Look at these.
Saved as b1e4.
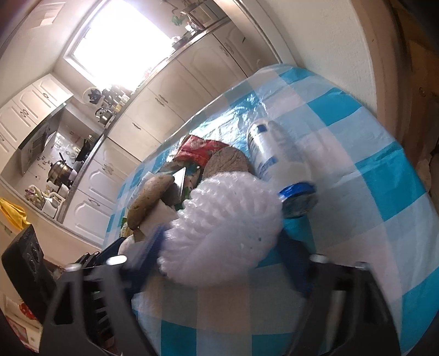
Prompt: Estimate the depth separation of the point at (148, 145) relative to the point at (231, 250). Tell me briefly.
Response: About 178.3 cm.

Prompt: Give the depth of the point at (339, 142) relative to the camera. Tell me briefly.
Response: Roughly 12.7 cm from the viewpoint.

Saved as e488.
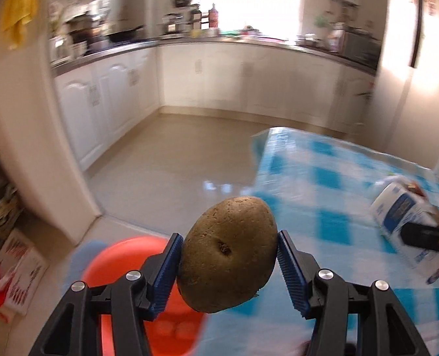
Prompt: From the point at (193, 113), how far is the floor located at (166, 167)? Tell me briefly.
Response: 84.2 cm or so.

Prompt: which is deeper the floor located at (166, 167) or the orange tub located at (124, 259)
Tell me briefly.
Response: The floor, by depth.

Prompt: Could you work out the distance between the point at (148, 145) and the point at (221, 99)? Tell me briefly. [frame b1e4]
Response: approx 180.6 cm

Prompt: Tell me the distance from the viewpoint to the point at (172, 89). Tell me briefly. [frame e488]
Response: Depth: 177.2 cm.

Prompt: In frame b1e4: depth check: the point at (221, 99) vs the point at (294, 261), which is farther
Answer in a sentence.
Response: I'd go with the point at (221, 99).

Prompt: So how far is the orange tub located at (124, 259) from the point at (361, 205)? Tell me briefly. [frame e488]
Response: Straight line: 40.3 cm.

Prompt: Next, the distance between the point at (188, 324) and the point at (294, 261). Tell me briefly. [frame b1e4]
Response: Somewhere around 12.6 cm.

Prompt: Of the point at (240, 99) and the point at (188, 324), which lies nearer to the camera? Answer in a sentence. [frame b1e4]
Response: The point at (188, 324) is the nearer one.

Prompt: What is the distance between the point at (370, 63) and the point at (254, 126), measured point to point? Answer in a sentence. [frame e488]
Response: They're about 140.4 cm apart.

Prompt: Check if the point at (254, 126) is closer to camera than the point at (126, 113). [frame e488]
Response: No

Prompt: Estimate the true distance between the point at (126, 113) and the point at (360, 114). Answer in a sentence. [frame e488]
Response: I'd say 199.4 cm.

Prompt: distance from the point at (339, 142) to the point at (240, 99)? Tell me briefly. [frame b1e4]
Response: Approximately 21.6 cm.

